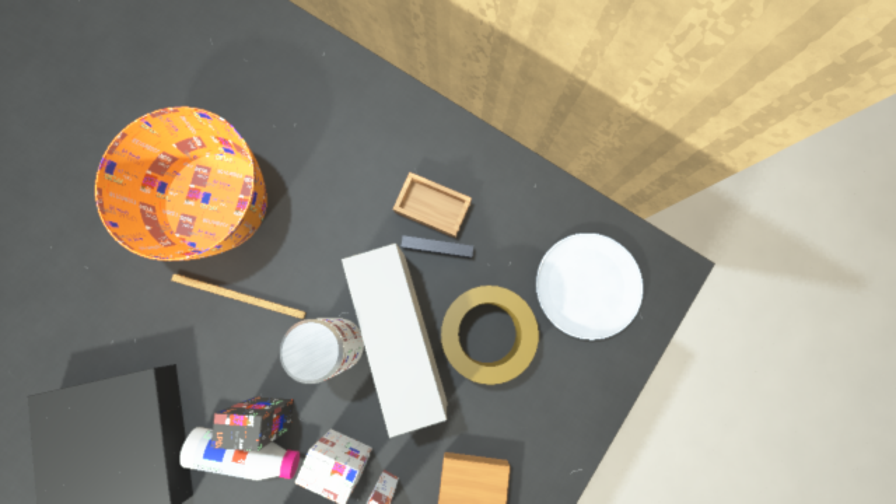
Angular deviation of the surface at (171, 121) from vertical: 10 degrees
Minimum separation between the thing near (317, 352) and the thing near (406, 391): 0.02 m
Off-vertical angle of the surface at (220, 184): 90 degrees
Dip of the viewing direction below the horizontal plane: 82 degrees
